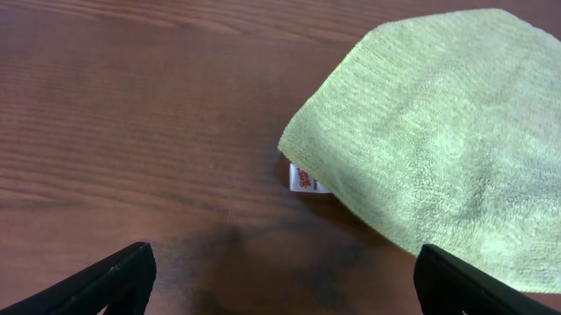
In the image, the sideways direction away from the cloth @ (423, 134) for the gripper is left.
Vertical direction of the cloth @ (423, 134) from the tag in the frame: up
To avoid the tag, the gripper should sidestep left.
